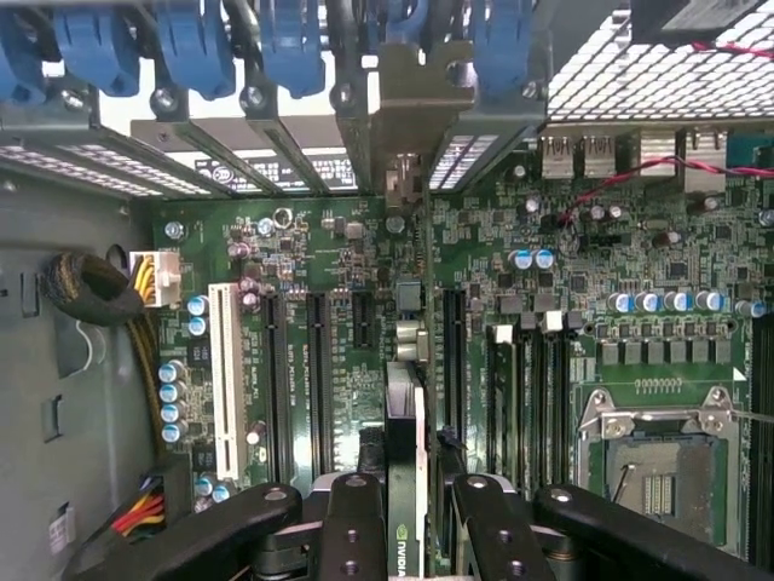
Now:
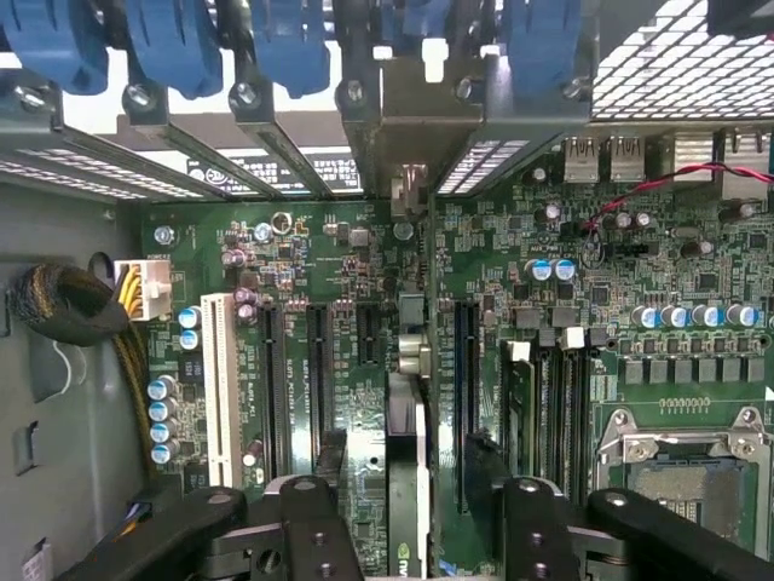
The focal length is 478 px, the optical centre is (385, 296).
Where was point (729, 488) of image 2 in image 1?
[701, 462]
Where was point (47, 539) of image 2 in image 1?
[70, 503]
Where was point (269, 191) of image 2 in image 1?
[271, 188]
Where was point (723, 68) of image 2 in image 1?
[670, 73]
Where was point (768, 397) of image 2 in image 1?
[736, 377]
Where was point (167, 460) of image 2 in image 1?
[176, 439]
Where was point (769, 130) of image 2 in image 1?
[725, 129]
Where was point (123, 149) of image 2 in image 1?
[146, 146]
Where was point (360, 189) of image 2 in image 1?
[355, 186]
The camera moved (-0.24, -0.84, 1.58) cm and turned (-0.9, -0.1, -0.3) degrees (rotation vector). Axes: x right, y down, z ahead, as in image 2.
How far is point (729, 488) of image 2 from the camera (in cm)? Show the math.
Match in image 1: (701, 462)
Lens distortion: small
Without the rotation = (701, 462) rotated by (0.9, 0.1, 0.3) degrees = (700, 455)
Parallax in y = 455 − 488 = -33 px
Pixels from centre = 455 − 296 = 159 px
Depth = (focal length × move down − pixels from centre × move ahead) ÷ parallax = (478 × (-0.84) − 159 × 1.58) ÷ (-33) = (-401.52 − 251.22) ÷ (-33) = -652.74 ÷ (-33) = 19.8 cm
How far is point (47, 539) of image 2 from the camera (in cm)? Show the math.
Match in image 1: (70, 503)
Lens distortion: small
Without the rotation = (70, 503) rotated by (0.9, 0.1, 0.3) degrees = (72, 492)
Parallax in y = 492 − 539 = -47 px
Pixels from centre = 492 − 296 = 196 px
Depth = (focal length × move down − pixels from centre × move ahead) ÷ parallax = (478 × (-0.84) − 196 × 1.58) ÷ (-47) = (-401.52 − 309.68) ÷ (-47) = -711.2 ÷ (-47) = 15.1 cm
